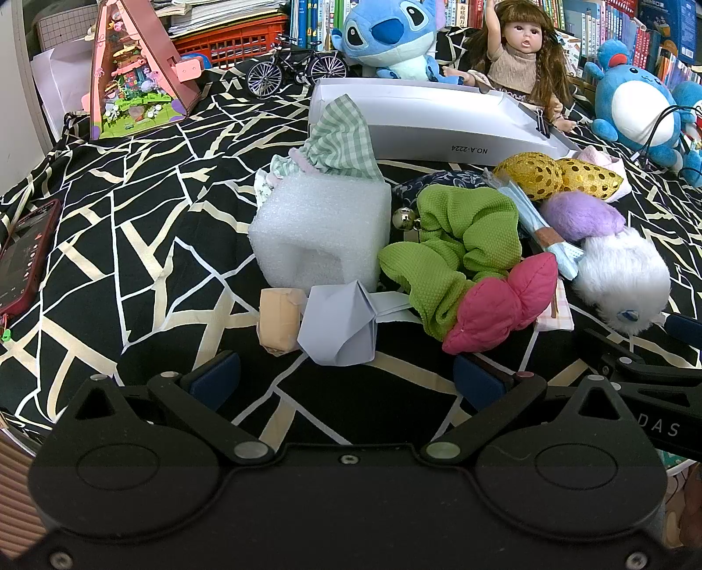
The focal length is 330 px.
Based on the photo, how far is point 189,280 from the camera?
0.180 metres

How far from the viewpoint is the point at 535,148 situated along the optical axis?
0.273 meters

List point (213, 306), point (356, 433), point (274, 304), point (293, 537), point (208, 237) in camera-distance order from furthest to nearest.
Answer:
1. point (208, 237)
2. point (213, 306)
3. point (274, 304)
4. point (356, 433)
5. point (293, 537)

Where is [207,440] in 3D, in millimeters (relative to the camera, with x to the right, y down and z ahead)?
(-31, 36, 60)

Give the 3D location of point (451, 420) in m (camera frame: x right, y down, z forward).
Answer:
(0.046, 0.065, 0.133)

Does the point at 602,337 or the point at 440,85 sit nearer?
the point at 602,337

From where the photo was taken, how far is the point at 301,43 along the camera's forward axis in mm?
470

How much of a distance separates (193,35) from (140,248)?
459mm

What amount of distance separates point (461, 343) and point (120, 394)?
132 mm

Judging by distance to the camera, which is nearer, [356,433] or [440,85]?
[356,433]

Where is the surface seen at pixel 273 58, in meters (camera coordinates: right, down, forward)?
(-0.121, -0.353, 0.433)

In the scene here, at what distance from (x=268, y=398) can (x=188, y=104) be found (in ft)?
1.547

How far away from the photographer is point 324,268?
154 mm

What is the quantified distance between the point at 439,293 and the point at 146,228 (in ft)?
0.723

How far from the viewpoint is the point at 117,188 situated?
268mm

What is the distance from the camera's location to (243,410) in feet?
0.436

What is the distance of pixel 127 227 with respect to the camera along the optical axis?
22.3 cm

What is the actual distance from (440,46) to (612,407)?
2.082 ft

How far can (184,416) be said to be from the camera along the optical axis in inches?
2.69

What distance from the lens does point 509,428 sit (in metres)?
0.067

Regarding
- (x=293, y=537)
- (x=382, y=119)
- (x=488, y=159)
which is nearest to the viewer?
(x=293, y=537)

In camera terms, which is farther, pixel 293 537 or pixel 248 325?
pixel 248 325

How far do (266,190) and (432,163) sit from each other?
0.559 ft
